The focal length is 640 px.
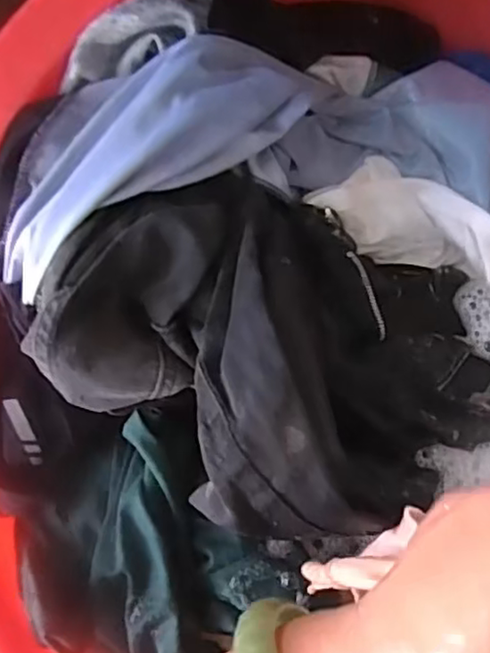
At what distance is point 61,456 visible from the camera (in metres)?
0.386

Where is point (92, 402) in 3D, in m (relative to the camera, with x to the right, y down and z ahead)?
(-0.085, 0.045, 0.362)

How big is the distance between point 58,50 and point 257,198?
161 mm

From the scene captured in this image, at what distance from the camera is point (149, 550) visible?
354 millimetres

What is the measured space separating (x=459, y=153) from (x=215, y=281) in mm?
211

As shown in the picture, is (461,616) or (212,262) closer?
(461,616)

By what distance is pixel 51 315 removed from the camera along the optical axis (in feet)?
1.133

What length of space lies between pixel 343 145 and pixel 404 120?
0.171 feet

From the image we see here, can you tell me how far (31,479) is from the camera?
379mm

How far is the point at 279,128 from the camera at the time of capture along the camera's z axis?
0.403 meters

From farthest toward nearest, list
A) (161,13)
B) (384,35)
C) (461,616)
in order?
(384,35) → (161,13) → (461,616)

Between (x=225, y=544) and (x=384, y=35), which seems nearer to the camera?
(x=225, y=544)

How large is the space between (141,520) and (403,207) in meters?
0.277

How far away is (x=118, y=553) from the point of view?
1.167 feet

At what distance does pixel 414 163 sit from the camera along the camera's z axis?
18.29 inches

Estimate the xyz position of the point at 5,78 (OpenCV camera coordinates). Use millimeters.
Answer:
(-143, -145, 429)

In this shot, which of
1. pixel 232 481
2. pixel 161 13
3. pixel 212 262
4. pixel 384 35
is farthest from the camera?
pixel 384 35

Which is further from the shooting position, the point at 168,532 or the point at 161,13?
the point at 161,13

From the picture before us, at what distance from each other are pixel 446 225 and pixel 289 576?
266 mm

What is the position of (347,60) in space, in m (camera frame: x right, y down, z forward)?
(0.075, -0.184, 0.485)

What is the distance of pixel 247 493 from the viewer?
1.087 ft

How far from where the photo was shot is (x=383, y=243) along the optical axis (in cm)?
45.8

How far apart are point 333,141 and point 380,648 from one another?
13.82 inches
